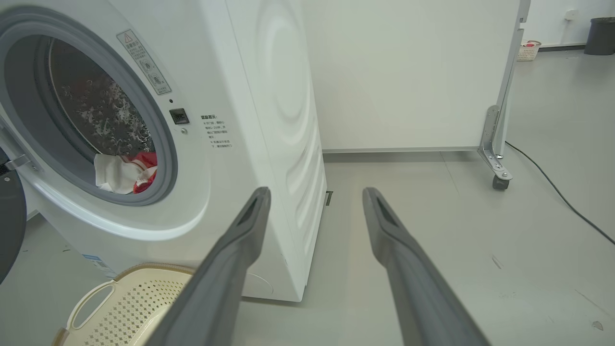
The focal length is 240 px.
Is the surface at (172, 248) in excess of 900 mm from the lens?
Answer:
Nope
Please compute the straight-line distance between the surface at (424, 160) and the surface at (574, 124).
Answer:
They're about 804 mm apart.
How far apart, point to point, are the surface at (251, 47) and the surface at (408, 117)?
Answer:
Looks like 699 mm.
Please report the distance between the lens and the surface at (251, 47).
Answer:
Its depth is about 325 mm.
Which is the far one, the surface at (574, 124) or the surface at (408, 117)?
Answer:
The surface at (574, 124) is the more distant one.
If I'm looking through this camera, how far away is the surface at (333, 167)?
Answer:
Maybe 1053 mm.
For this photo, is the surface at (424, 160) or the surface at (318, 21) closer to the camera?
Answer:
Looks like the surface at (318, 21).
